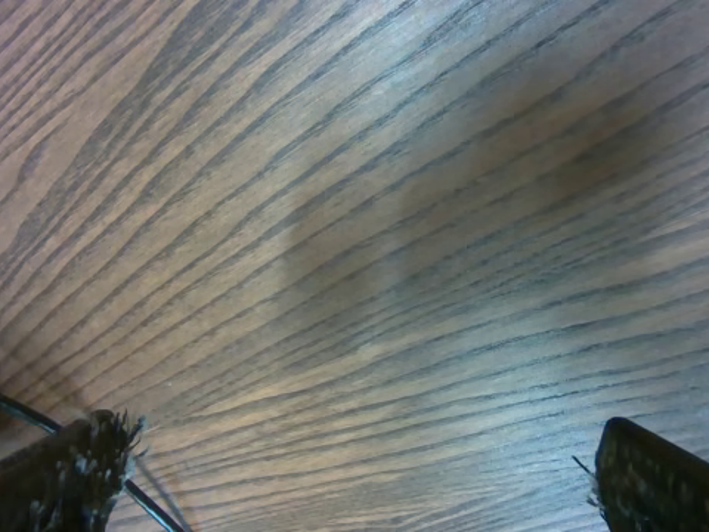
(1) What's the distance to the surface at (603,84) from the camera position in millimetres? Number only.
Solution: 119
(2) What's the distance to the surface at (417,296) from the camera position in millimetres? Number only.
Solution: 154
(3) What's the distance to the surface at (615,449) from the camera position in millimetres? Number only.
Solution: 89
(4) What's the distance to the surface at (310,213) from the camera position in millimetres? Number only.
Solution: 155
(5) What's the distance to the surface at (378,148) from the camera position in millimetres? Number only.
Solution: 141
(6) What's the distance to the surface at (76,48) from the camera position in millimetres? Number only.
Solution: 158
(7) I want to know how far the surface at (76,48) is from the surface at (189,188). Give it in millimetres. Number only.
Solution: 58
